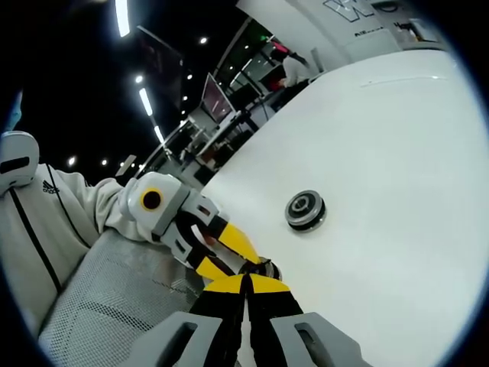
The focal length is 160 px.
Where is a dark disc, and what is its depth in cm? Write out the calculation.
Pixel: (306, 209)
Endpoints: (288, 223), (321, 197)
Apparent span = √((321 - 288)² + (223 - 197)²) = 42 px
Real span ≈ 4.0 cm
Distance from the camera = focal length · real span / apparent span = 160 · 4.0 / 42 = 15.2 cm
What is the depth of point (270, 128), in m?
0.551
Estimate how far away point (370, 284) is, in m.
0.074
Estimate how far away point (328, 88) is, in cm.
45.9
